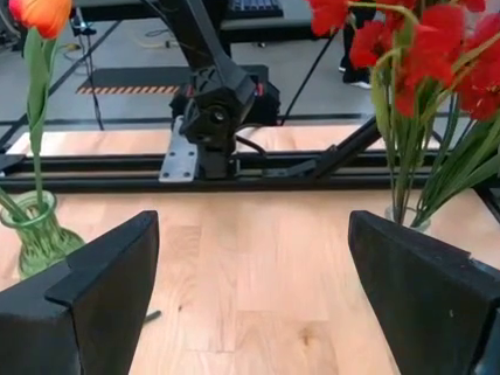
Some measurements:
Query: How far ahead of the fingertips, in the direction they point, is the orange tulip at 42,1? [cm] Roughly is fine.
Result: 18 centimeters
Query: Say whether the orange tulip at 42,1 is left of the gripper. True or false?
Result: True
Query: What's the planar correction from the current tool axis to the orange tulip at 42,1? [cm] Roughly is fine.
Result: Left 13 centimeters; up 7 centimeters
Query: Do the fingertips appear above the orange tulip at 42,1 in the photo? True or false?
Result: False
